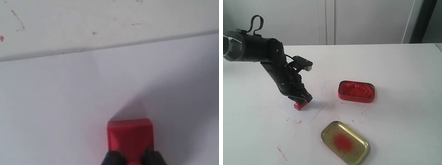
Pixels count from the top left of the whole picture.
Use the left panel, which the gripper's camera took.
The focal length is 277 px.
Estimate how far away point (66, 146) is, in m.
0.128
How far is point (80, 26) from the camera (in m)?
0.121
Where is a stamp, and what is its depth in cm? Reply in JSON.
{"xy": [129, 136], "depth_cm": 11.5}
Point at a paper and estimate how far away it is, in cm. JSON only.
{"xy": [45, 121], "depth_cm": 12.6}
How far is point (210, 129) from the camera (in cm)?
13.1
